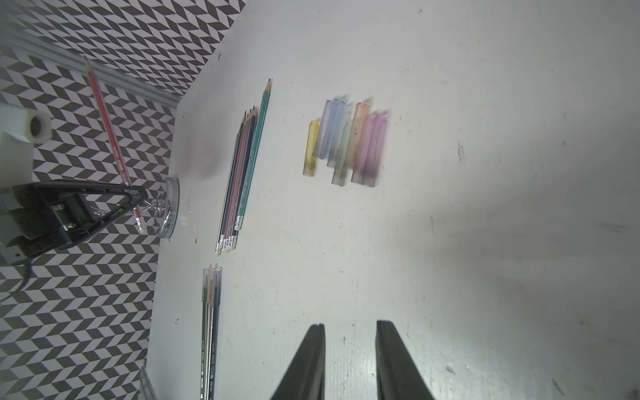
### How much distance separates the camera from the surface at x=477, y=229 in cm?
11.5 cm

### The surface at x=399, y=13 is how far from the camera in cm?
16.6 cm

### depth of the surface at x=355, y=306
[cm]
15.8 cm

### distance camera the surface at x=338, y=260
[cm]
17.5 cm

